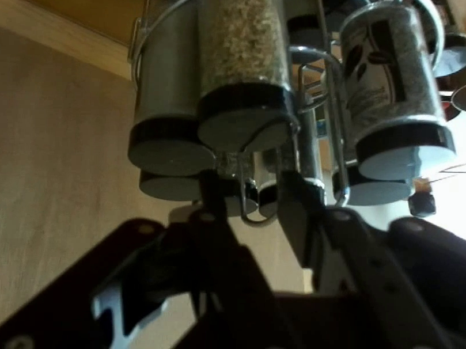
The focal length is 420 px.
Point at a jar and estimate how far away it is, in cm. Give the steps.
Pixel: (169, 152)
Opposite edges: (155, 27), (173, 175)
Size in pixels = sqrt((173 - 155)**2 + (175 - 27)**2) = 149 px
Actual size ~ 7.6 cm
Depth = focal length * actual size / size in pixels = 420 * 7.6 / 149 = 21.4 cm
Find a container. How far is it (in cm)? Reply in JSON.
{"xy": [245, 110], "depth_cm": 16.4}
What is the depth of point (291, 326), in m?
0.08
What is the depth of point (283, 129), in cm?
17.3
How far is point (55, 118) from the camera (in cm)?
41.5
